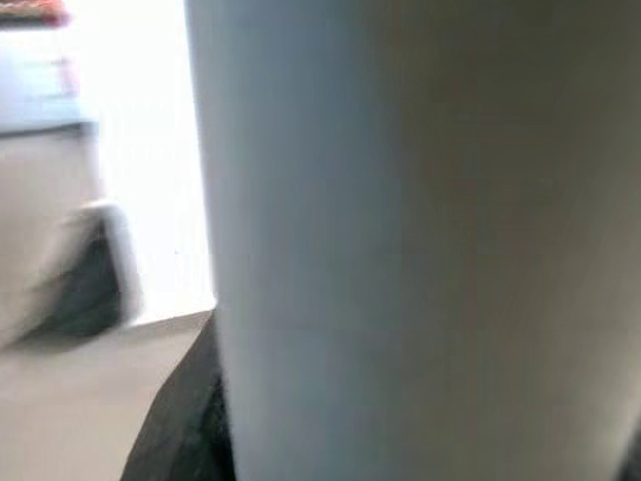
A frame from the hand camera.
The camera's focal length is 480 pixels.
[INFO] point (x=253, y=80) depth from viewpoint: 4.7 cm
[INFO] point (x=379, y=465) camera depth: 6.4 cm
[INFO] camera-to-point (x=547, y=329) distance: 5.2 cm
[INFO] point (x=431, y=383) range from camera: 5.6 cm
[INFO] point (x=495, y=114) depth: 4.4 cm
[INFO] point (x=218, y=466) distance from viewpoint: 6.5 cm
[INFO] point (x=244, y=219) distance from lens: 5.6 cm
